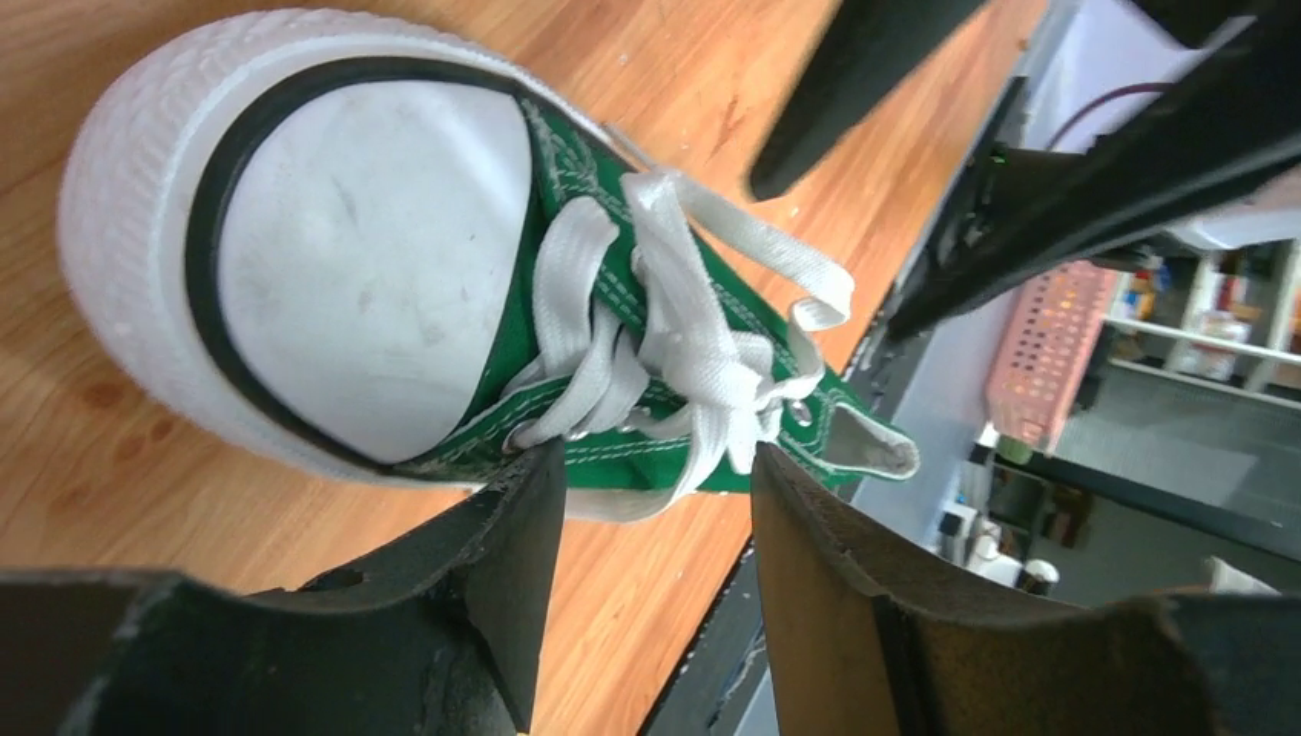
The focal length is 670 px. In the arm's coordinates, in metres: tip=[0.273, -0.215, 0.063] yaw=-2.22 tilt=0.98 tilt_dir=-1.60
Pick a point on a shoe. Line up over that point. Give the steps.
Shoe: at (390, 275)
Going straight down, the gripper lands at: (619, 437)
Gap right in the image ≈ -0.051 m
Gap up in the image ≈ 0.047 m
Image right, in the arm's axes = (cos(yaw), sin(yaw)) = (cos(-2.22), sin(-2.22)) = (-0.605, -0.797)
Image up, in the arm's axes = (-sin(yaw), cos(yaw)) = (0.797, -0.605)
Move = gap right × image right + gap up × image up = -0.051 × (-0.605, -0.797) + 0.047 × (0.797, -0.605) = (0.068, 0.012) m
Goal = tip + move = (0.273, -0.215) + (0.068, 0.012) = (0.341, -0.203) m
Distance to move = √(0.068² + 0.012²) = 0.069 m
Lined up before moving (within 0.02 m)? 0.069 ≥ 0.02, so no
